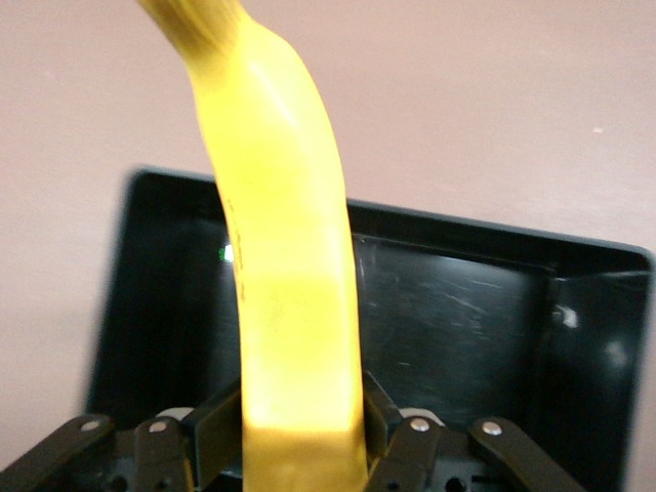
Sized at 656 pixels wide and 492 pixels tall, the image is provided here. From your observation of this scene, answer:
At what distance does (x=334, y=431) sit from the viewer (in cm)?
10.8

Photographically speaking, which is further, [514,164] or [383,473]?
[514,164]

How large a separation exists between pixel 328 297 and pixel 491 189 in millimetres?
262

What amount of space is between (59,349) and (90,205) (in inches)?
5.20

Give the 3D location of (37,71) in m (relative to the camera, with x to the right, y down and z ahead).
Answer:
(-0.275, -0.168, 0.369)

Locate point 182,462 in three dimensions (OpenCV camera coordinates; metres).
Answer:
(-0.034, 0.049, 0.090)

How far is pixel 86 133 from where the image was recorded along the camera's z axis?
36.1cm

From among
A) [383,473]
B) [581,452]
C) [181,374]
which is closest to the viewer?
[383,473]

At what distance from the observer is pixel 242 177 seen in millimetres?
99

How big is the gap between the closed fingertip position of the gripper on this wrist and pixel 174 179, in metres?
0.17

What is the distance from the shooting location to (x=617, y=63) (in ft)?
1.04

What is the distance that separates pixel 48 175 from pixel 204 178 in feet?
0.72

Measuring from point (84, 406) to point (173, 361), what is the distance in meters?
0.09

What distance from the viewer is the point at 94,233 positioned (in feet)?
1.17

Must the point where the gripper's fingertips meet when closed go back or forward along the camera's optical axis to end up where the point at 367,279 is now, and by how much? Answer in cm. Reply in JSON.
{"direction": "forward", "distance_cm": 16.4}

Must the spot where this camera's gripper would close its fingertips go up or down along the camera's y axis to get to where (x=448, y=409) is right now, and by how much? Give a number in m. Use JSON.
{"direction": "down", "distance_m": 0.065}

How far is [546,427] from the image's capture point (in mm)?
298

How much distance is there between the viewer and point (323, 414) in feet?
0.35

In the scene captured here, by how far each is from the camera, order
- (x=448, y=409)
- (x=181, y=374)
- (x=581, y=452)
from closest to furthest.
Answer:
(x=581, y=452) < (x=448, y=409) < (x=181, y=374)

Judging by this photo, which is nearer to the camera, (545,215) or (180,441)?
(180,441)

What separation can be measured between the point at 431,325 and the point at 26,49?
0.45m

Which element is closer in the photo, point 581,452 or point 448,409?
point 581,452

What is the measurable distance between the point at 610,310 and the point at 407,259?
0.464 feet

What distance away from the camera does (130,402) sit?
0.29 m

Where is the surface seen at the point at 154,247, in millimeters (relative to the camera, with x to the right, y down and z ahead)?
(-130, -2, 291)

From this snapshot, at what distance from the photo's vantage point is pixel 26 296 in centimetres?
36.0

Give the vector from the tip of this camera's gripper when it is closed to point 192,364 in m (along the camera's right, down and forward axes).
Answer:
(-0.110, 0.036, 0.177)
